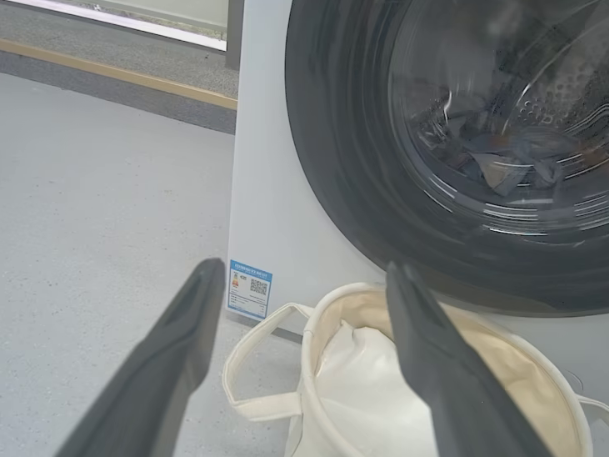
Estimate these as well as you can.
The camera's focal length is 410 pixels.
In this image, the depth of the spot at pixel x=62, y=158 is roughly 105.2 cm.
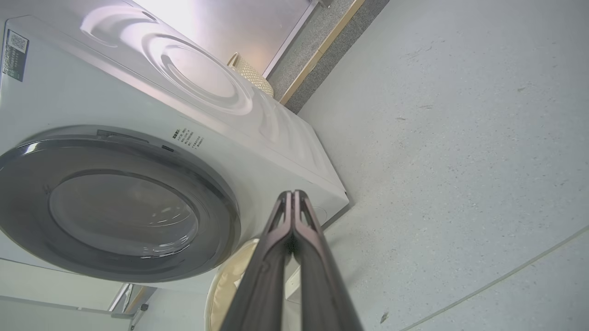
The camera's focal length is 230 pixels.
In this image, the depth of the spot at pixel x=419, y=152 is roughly 55.7 cm.
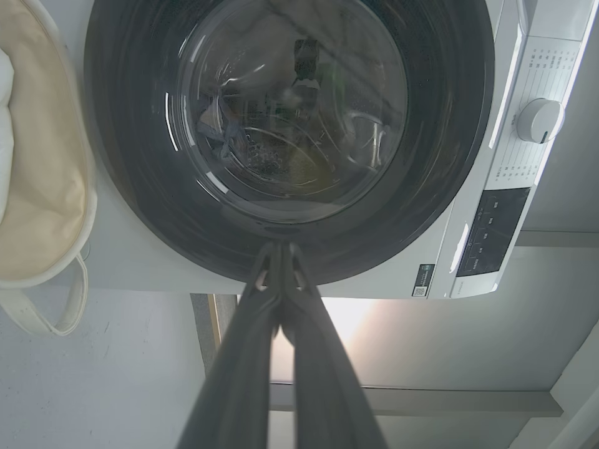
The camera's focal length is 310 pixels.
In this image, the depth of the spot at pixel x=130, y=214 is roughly 49.0 cm.
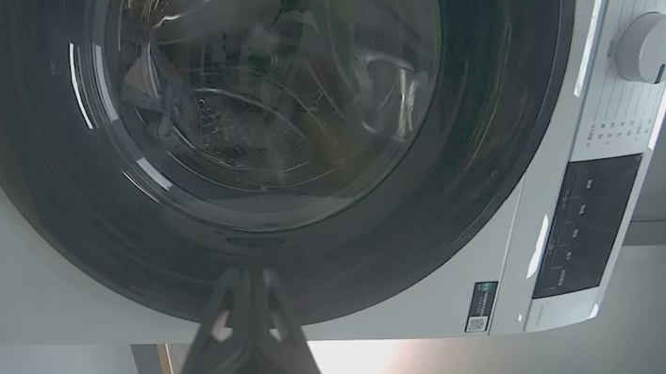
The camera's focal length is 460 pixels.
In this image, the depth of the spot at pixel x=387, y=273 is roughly 44.2 cm.
